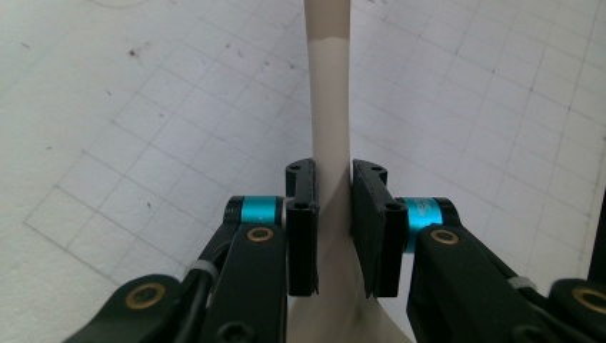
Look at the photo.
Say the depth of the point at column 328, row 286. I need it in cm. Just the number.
9.4
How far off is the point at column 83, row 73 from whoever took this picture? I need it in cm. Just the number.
16.6
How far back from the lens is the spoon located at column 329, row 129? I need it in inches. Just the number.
3.6
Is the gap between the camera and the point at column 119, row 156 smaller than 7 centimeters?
no
